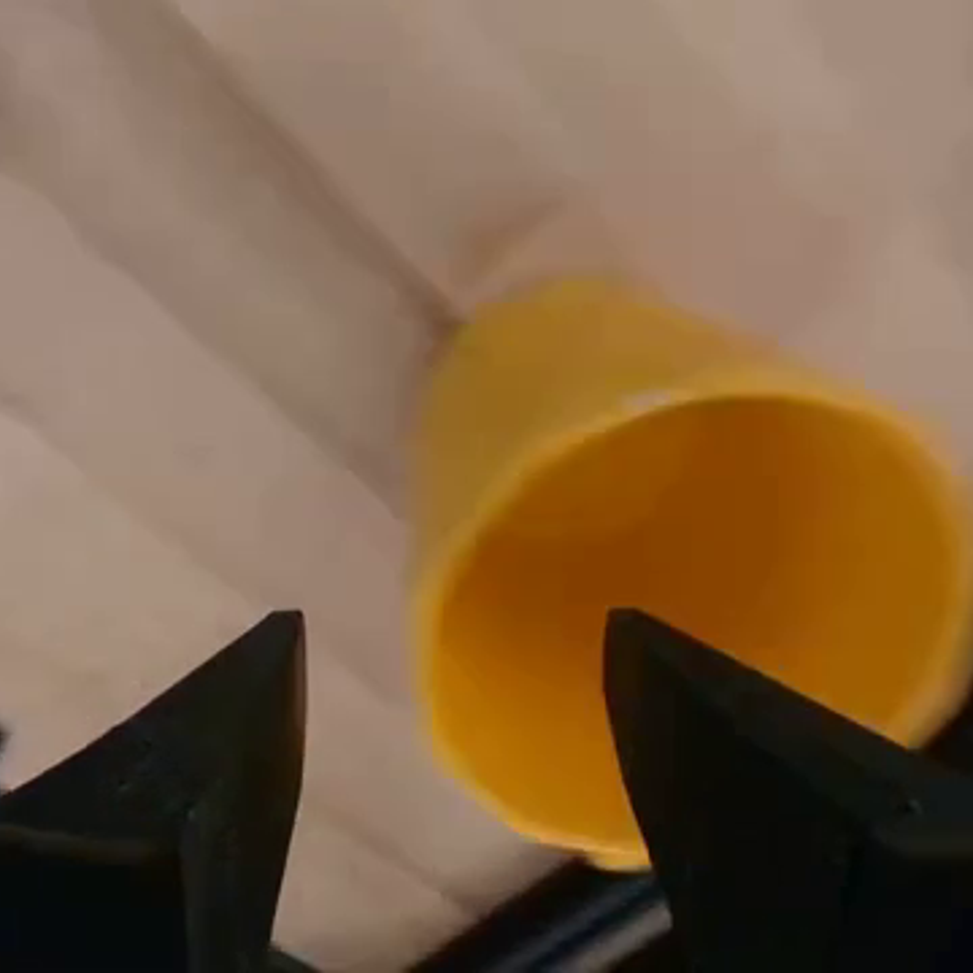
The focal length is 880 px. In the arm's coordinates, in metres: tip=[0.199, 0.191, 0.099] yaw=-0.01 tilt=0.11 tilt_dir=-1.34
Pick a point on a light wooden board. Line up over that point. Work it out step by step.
Light wooden board: at (6, 271)
Going straight down, the gripper lands at: (453, 570)
Gap right in the picture ≈ -0.091 m
Gap up in the picture ≈ 0.021 m
Picture right, in the arm's axes = (cos(yaw), sin(yaw)) = (cos(-0.01), sin(-0.01)) = (1.000, -0.010)
Picture up, in the arm's axes = (-sin(yaw), cos(yaw)) = (0.010, 1.000)
Move = gap right × picture right + gap up × picture up = -0.091 × (1.000, -0.010) + 0.021 × (0.010, 1.000) = (-0.091, 0.022) m
Goal = tip + move = (0.199, 0.191) + (-0.091, 0.022) = (0.108, 0.213) m
Distance to move = √((-0.091)² + 0.022²) = 0.094 m
Lined up to begin with (within 0.02 m)? 0.094 ≥ 0.02, so no
